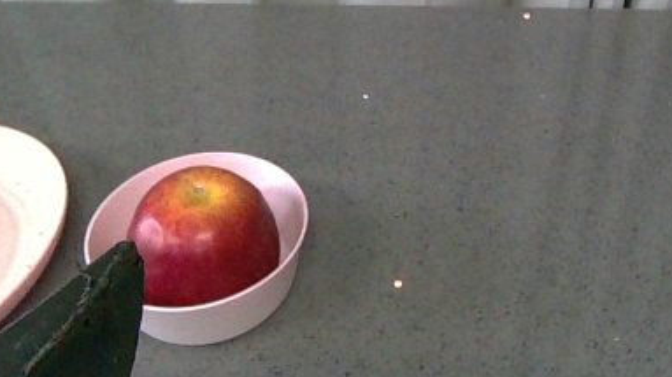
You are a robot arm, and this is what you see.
Along the direction of approach, how far does the bowl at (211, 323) lie ahead of the tips (millimetres)? Roughly is fine. Digits only. Answer: 178
Let me know the depth of the apple. Report lengths in millimetres. Roughly is fine. Digits only. Answer: 351
To point the jaws dead-on at the bowl, how much should they move horizontally and vertically in the tool frame (millimetres)? Roughly is fine. Digits only. Count right and up as positive. Answer: [-92, -207]
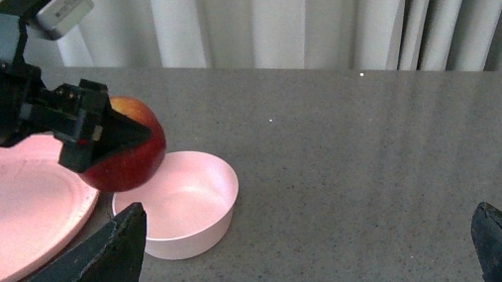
Along the direction of approach, how far does the apple lie ahead of the tips (millimetres)? Roughly is fine. Digits only. Answer: 203
Let me know the depth of the plate at (24, 205). Report lengths in millimetres. Roughly is fine. Digits only. Answer: 430
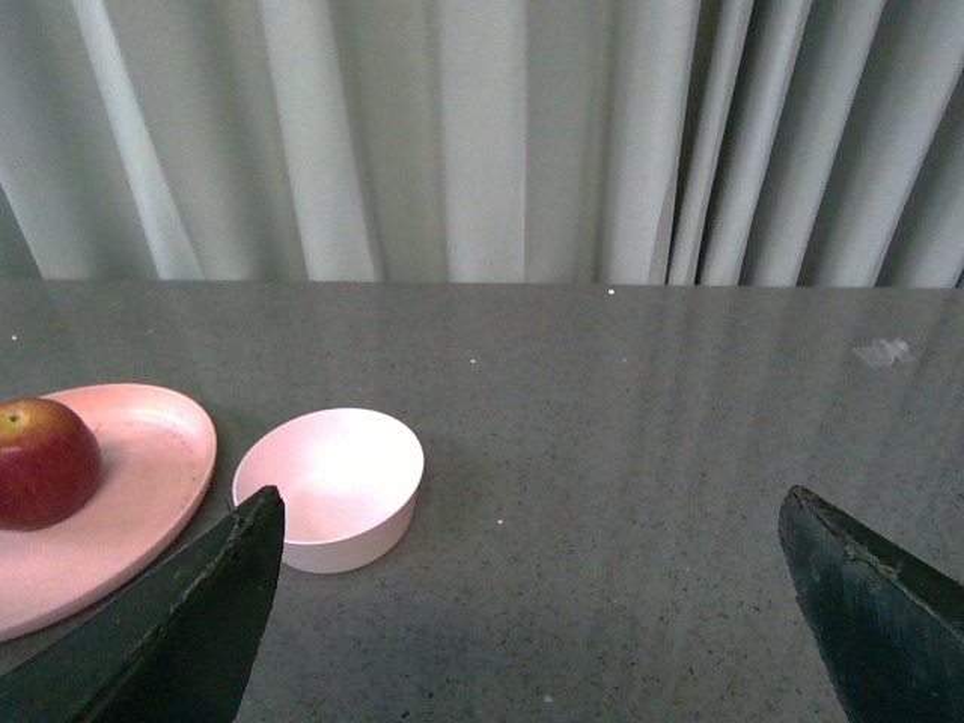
Along the direction of approach, how far does the apple lie ahead of the tips (millimetres)? Roughly is fine. Digits only. Answer: 227
Let me know the depth of the bowl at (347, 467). Report lengths in millimetres. Roughly is fine. Digits only. Answer: 443
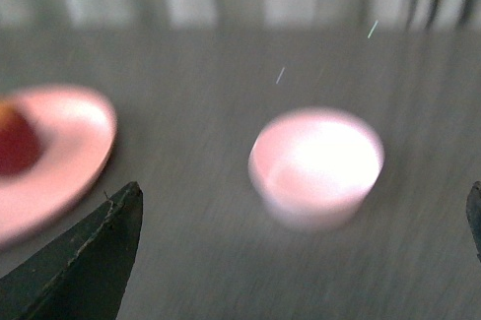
Along the direction of approach, how far does the plate at (14, 204) lie ahead of the tips (millimetres)? Roughly is fine. Digits only. Answer: 193
